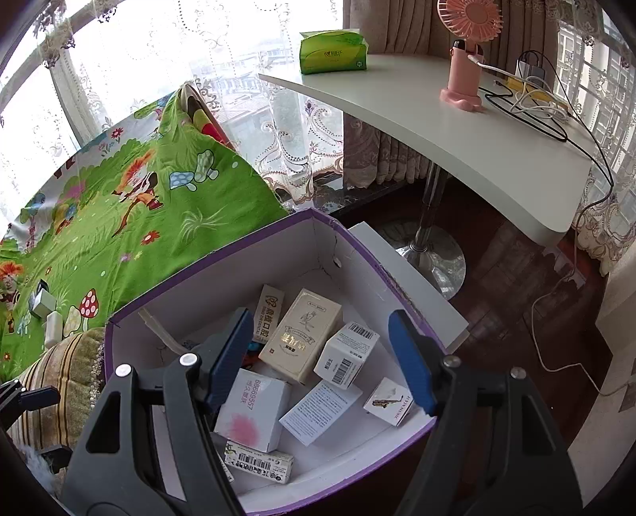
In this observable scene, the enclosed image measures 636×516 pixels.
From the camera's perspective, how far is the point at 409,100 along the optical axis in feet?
0.856

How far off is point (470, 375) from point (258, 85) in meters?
0.808

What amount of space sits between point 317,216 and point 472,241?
102.4 centimetres

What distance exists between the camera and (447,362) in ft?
0.228

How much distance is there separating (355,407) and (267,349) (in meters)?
0.120

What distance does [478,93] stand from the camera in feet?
0.975

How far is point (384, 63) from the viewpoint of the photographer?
448 mm

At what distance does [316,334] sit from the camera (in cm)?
24.3

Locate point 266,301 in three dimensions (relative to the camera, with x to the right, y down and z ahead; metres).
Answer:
(-0.070, 0.068, 0.297)

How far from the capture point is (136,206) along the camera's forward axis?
1.147ft

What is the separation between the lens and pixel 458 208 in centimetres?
113.3

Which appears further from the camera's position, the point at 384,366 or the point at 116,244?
the point at 116,244

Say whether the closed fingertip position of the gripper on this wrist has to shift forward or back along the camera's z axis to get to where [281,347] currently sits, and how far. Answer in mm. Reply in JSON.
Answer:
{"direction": "forward", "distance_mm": 109}

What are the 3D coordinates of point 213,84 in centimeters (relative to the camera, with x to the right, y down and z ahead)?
(-31.8, -47.5, 54.9)

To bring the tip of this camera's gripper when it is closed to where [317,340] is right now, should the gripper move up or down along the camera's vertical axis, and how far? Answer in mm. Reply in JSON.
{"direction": "down", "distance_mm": 60}

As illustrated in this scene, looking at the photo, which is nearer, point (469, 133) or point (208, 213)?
point (469, 133)

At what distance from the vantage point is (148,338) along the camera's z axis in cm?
25.5

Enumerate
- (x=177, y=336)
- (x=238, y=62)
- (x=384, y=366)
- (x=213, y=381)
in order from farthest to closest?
(x=238, y=62) → (x=177, y=336) → (x=384, y=366) → (x=213, y=381)

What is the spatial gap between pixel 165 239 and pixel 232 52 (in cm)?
59.7

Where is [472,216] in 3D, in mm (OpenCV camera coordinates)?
(778, -156, 1095)

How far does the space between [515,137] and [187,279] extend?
41.3 centimetres

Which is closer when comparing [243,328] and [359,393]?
[243,328]

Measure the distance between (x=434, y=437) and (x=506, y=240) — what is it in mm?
1310

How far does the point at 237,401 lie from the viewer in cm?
21.5

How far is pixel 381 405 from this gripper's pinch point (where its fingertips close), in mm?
149

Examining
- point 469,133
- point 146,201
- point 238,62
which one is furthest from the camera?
point 238,62

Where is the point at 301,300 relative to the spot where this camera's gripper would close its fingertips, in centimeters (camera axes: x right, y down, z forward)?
(-2.4, 2.4, 14.0)
